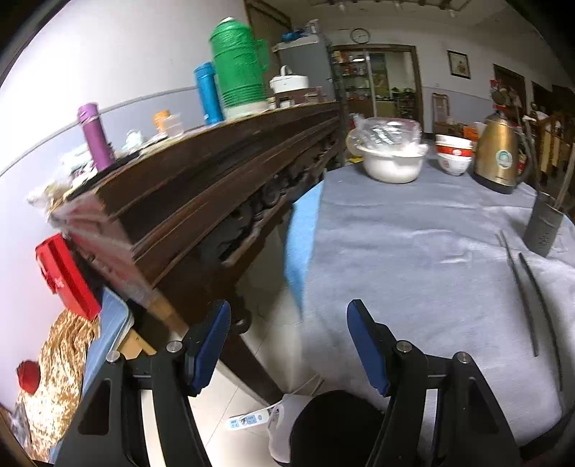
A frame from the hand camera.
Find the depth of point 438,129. 308.0 cm
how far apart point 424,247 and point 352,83 476.7 cm
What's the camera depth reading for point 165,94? 100.5 cm
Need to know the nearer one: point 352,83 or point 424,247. Point 424,247
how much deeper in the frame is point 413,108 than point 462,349 332.2 cm
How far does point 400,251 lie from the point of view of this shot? 29.5 cm
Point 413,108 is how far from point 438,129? 82.6 cm
